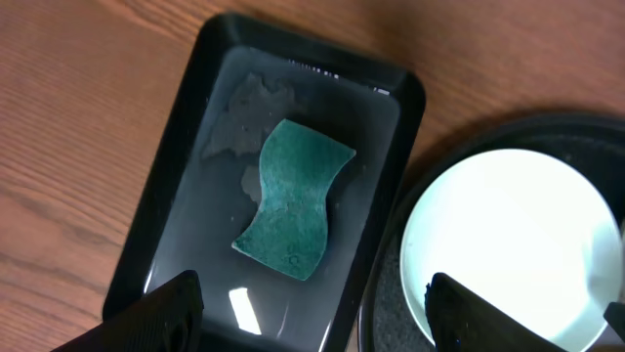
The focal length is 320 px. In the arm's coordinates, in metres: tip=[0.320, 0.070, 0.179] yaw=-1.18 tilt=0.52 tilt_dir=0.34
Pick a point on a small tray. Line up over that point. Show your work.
Small tray: at (172, 196)
Going straight down, the gripper lands at: (307, 232)
Error right in the image ≈ -0.118 m
Error up in the image ≈ 0.028 m
Image right, in the arm's axes = (cos(yaw), sin(yaw)) = (cos(-1.18), sin(-1.18)) = (0.381, -0.925)
Image up, in the arm's axes = (-sin(yaw), cos(yaw)) = (0.925, 0.381)
Move = error right · image right + error up · image up = -0.118 · (0.381, -0.925) + 0.028 · (0.925, 0.381) = (-0.019, 0.120) m
Target = tip + move = (0.320, 0.070) + (-0.019, 0.120) = (0.301, 0.190) m
Length of the move = √((-0.019)² + 0.120²) = 0.121 m
Already lined up (within 0.02 m)? 0.121 ≥ 0.02, so no
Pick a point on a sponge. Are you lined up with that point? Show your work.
Sponge: at (291, 199)
Going straight down, the gripper lands at: (307, 232)
Error right in the image ≈ -0.012 m
Error up in the image ≈ 0.026 m
Image right, in the arm's axes = (cos(yaw), sin(yaw)) = (cos(-1.18), sin(-1.18)) = (0.381, -0.925)
Image up, in the arm's axes = (-sin(yaw), cos(yaw)) = (0.925, 0.381)
Move = error right · image right + error up · image up = -0.012 · (0.381, -0.925) + 0.026 · (0.925, 0.381) = (0.019, 0.021) m
Target = tip + move = (0.320, 0.070) + (0.019, 0.021) = (0.339, 0.091) m
Length of the move = √(0.019² + 0.021²) = 0.028 m
Lined up (within 0.02 m)? 0.028 ≥ 0.02, so no
